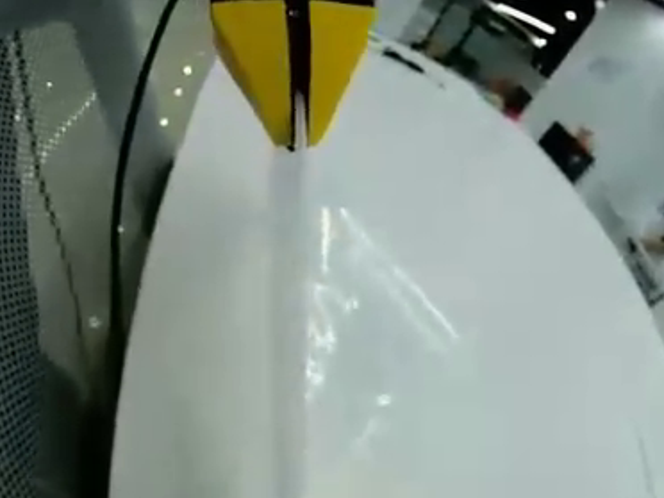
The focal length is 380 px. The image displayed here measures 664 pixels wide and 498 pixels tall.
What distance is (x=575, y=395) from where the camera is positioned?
304 millimetres

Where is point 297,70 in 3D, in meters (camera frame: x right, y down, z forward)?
(-0.008, -0.054, 0.103)

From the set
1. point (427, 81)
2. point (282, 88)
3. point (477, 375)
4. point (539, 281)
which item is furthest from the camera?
point (427, 81)

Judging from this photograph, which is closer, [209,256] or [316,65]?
[316,65]

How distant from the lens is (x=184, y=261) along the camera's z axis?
0.676 ft

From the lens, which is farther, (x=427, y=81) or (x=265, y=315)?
(x=427, y=81)

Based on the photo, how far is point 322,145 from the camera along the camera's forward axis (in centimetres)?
38.7

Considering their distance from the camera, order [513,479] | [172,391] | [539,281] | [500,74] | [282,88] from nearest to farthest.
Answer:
[282,88] → [172,391] → [513,479] → [539,281] → [500,74]

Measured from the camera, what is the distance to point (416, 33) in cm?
489.0

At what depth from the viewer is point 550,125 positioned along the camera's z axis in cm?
262.6

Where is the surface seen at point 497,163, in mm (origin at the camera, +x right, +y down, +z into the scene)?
(340, -191, 721)

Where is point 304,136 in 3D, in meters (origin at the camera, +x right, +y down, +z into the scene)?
(-0.007, -0.033, 0.107)

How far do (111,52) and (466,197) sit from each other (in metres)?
0.424

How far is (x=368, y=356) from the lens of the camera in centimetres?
21.6

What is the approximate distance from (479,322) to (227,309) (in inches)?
8.13

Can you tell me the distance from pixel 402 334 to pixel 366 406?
6.5 cm

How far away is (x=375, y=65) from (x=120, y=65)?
0.806m

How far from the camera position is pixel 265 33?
0.307 ft

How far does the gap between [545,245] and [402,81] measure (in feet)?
1.815

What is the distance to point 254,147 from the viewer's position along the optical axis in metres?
0.328

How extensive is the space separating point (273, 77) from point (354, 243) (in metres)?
0.197

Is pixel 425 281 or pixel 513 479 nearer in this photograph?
pixel 513 479

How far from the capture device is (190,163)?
0.901 ft
